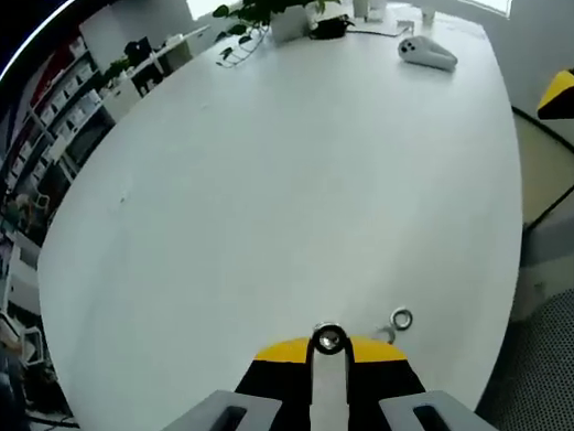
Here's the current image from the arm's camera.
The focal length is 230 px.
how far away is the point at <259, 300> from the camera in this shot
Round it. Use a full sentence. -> Along the camera's viewing axis, the point at <259, 300> is 0.21m out.
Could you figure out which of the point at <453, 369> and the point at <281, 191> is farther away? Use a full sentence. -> Checking the point at <453, 369> against the point at <281, 191>, the farther from the camera turns out to be the point at <281, 191>.
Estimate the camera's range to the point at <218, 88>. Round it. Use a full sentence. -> The range from the camera to the point at <218, 88> is 0.51m.
